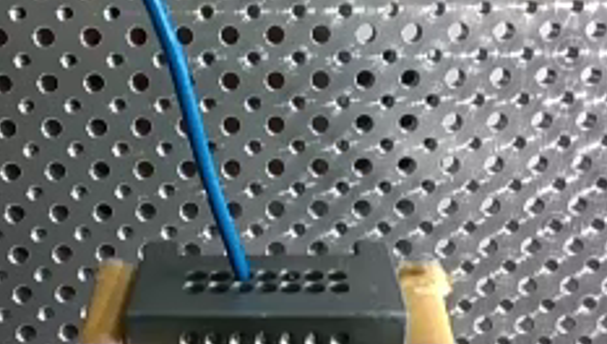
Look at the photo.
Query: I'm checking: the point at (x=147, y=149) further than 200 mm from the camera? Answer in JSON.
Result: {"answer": true}
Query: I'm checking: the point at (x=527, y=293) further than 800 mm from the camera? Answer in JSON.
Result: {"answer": false}
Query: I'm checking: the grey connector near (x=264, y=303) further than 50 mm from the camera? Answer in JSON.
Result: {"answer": true}
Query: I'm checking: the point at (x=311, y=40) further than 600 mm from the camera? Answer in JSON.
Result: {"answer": false}
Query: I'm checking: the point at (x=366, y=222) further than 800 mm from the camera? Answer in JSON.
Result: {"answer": false}
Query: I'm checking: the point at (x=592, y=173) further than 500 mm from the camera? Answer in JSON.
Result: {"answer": false}
